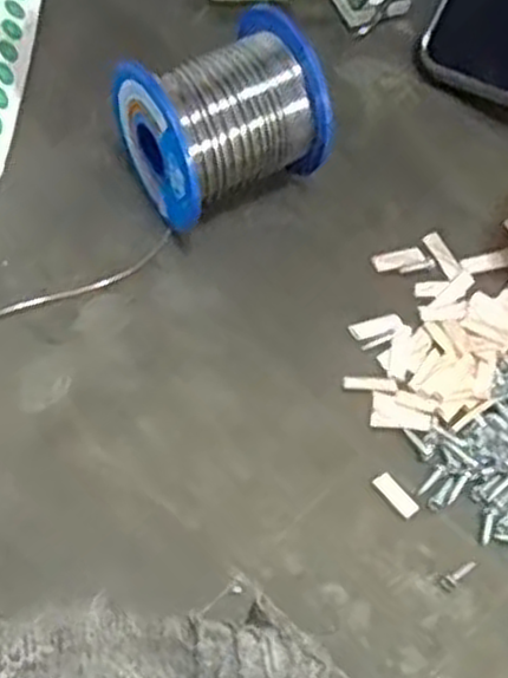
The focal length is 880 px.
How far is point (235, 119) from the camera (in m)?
0.31
